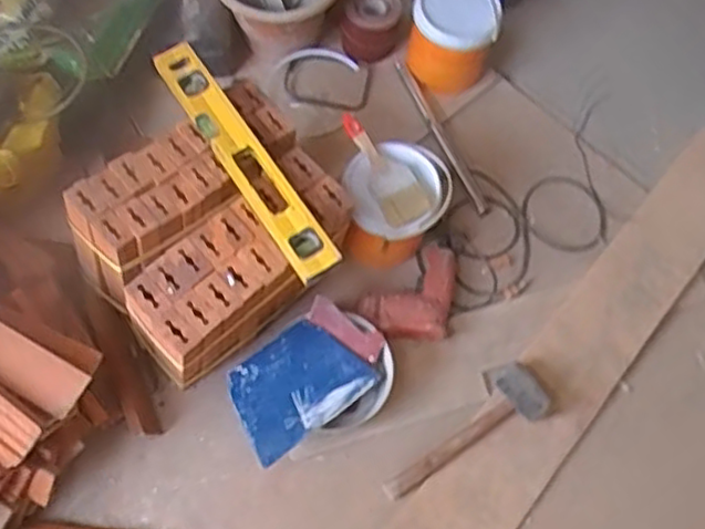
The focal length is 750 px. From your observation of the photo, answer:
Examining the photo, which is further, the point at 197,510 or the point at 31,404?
the point at 197,510

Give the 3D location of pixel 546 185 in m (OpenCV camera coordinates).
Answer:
(0.361, -0.148, 1.414)

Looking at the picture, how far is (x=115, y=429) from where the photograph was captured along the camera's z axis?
1.123 meters

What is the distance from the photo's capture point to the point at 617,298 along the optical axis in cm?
131.3

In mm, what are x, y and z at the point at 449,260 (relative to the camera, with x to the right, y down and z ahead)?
(169, -7, 1312)

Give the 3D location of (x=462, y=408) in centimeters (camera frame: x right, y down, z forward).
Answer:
(17.4, 23.0, 119.7)

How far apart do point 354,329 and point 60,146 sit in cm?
58.4

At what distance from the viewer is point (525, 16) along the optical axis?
159.7 centimetres

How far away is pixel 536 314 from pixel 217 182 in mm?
586

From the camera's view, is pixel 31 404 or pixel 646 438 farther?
pixel 646 438

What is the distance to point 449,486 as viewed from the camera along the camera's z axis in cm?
113.8

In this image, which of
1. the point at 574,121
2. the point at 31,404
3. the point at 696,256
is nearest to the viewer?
the point at 31,404

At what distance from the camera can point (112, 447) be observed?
1115 millimetres

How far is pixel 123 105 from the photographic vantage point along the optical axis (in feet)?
4.101

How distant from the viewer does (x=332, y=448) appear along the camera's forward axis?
45.28 inches

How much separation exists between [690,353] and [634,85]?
570 millimetres

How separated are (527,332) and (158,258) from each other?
62.5cm

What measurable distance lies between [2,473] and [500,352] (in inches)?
30.21

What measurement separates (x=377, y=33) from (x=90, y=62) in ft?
1.796

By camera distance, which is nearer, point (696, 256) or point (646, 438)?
point (646, 438)

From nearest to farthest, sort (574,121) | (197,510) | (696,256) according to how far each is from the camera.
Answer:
1. (197,510)
2. (696,256)
3. (574,121)

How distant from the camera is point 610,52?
157.5cm

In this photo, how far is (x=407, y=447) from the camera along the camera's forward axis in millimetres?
1157
